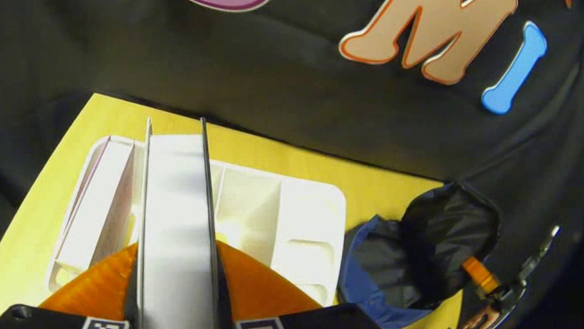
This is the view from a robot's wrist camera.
1. What's the camera's distance to pixel (264, 191)?
40.2cm
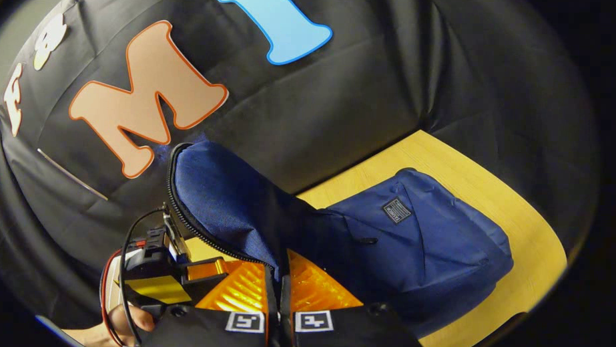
2. What's the camera's distance to the black cloth wall near (387, 70)?
42.5cm
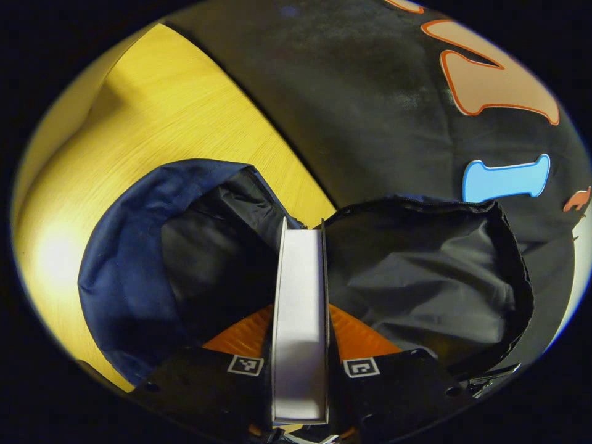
3. What's the camera's distance to the book near (300, 290)?
12.5cm
